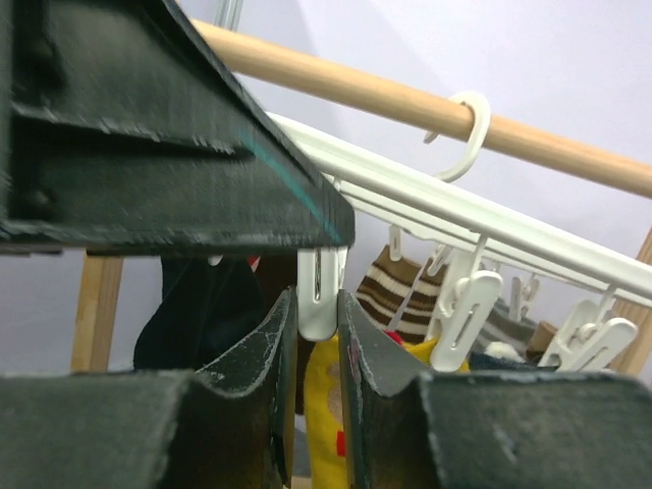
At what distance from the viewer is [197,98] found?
95 mm

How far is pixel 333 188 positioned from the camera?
111 mm

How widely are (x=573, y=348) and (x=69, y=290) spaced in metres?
0.74

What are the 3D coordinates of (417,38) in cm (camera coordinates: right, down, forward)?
(15.7, -35.0, 66.8)

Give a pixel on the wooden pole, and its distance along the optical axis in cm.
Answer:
[408, 100], 31.8 cm

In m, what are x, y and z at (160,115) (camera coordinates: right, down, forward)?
(-0.038, -0.030, 0.091)

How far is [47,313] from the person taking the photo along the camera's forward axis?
662 millimetres

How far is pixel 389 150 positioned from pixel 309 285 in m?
0.58

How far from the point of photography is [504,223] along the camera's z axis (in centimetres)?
16.1

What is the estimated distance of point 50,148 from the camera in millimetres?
81

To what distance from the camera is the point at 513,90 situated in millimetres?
653

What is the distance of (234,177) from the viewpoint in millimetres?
98

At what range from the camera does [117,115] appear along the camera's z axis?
8.7 cm

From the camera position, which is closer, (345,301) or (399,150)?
(345,301)

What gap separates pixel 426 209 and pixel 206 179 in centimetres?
9.4

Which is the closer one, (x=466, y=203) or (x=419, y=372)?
(x=419, y=372)

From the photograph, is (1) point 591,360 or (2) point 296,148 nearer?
(2) point 296,148

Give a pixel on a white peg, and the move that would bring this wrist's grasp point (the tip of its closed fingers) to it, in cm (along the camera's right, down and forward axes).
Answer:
(317, 273), offset (-0.1, -1.1, -0.7)

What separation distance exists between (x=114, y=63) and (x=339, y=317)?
0.282ft
